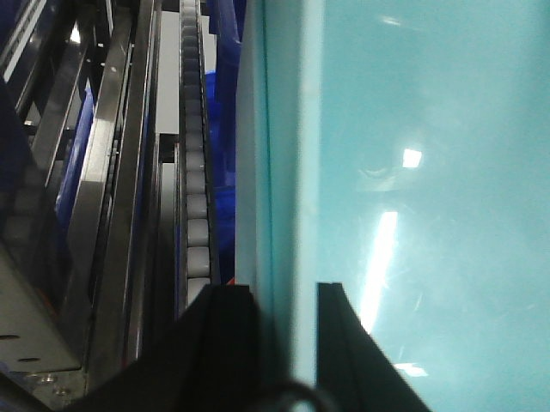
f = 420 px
**Locate a pale blue bin and estimate the distance from the camera (inches).**
x=430, y=172, 8 inches

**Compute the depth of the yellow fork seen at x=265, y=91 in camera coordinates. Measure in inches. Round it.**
not in view

